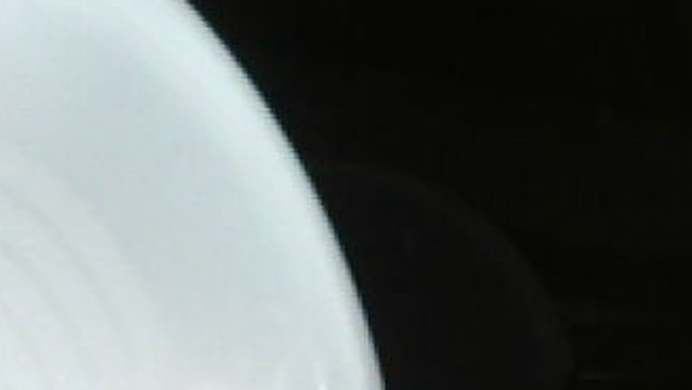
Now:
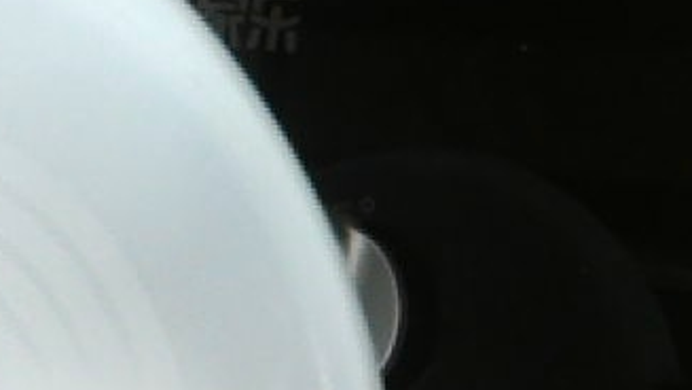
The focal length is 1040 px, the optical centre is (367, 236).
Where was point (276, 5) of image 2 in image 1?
hidden
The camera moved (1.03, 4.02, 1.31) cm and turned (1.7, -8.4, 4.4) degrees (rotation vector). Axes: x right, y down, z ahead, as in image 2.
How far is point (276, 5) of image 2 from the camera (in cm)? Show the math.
Same point in image 1: hidden, so can't triangulate
Depth by eye ≈ 24.9 cm
